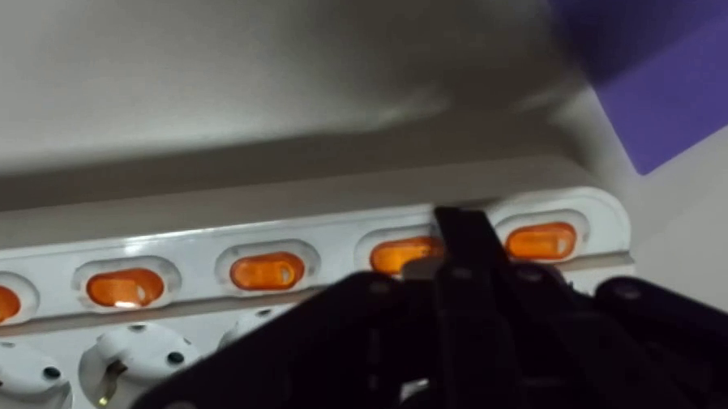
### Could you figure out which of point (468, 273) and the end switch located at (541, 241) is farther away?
The end switch located at (541, 241)

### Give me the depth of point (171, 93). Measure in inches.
7.4 in

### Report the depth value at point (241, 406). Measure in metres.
0.089 m

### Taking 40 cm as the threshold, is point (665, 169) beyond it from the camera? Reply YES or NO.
NO

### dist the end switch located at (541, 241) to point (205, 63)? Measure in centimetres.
11.9 cm

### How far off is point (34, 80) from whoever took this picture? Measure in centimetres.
18.3 cm

